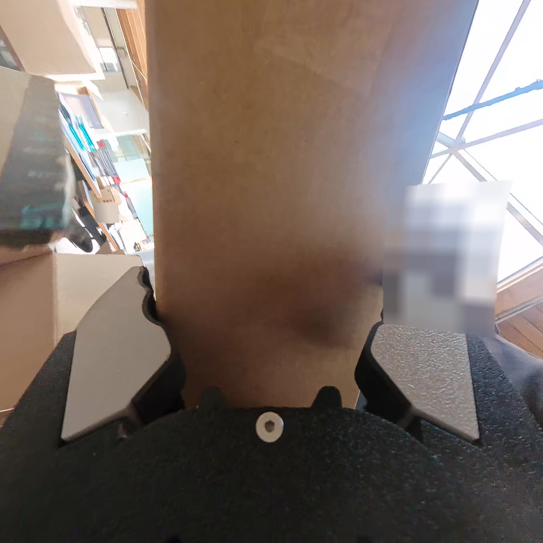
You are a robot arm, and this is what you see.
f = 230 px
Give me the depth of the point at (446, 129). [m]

3.13

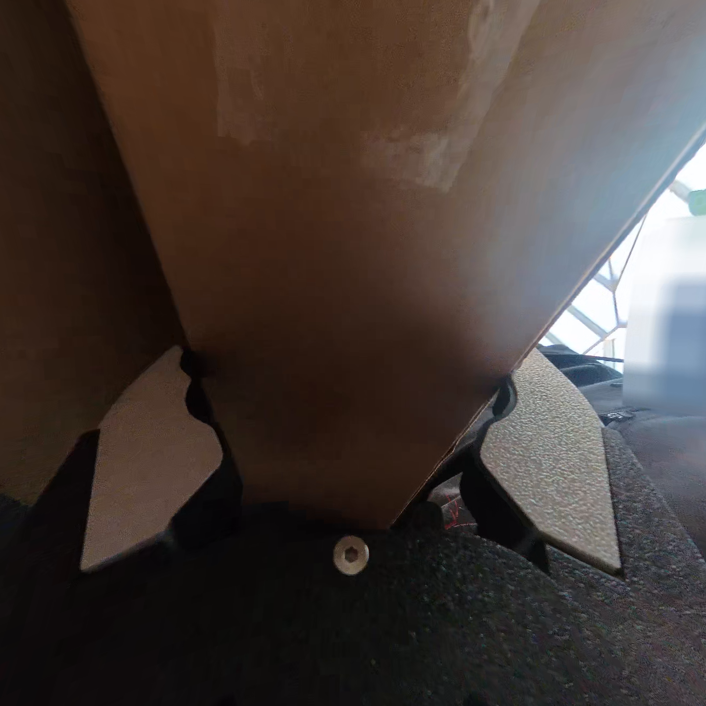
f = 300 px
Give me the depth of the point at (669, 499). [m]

0.20

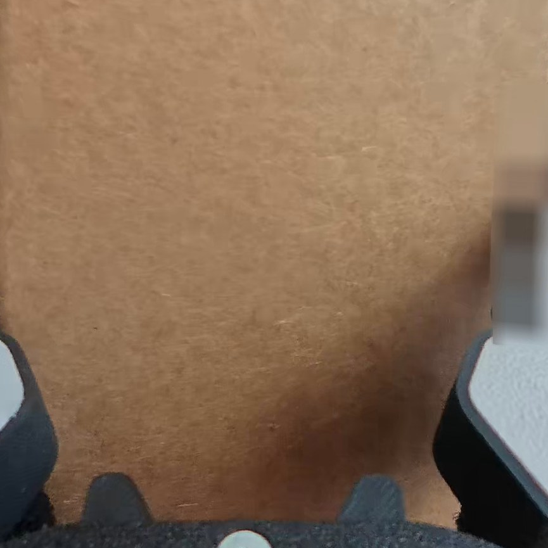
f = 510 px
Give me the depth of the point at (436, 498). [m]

0.13

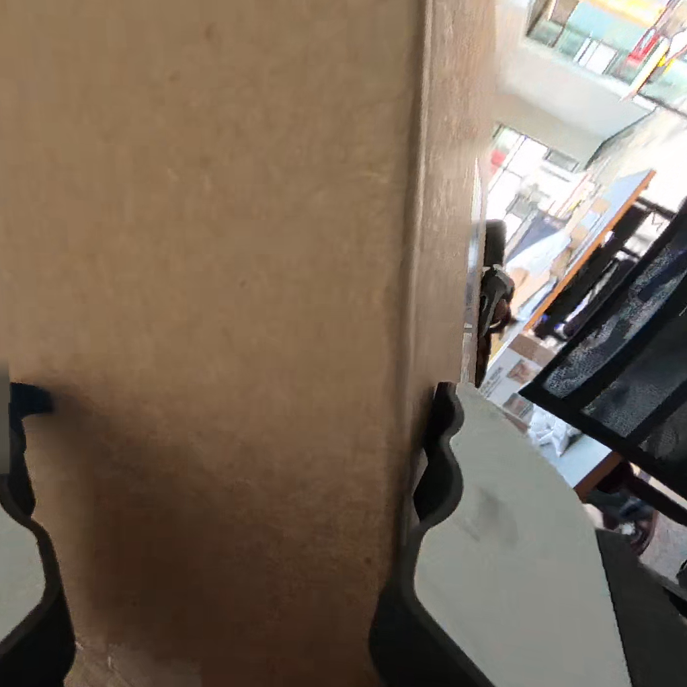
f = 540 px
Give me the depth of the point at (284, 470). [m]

0.10

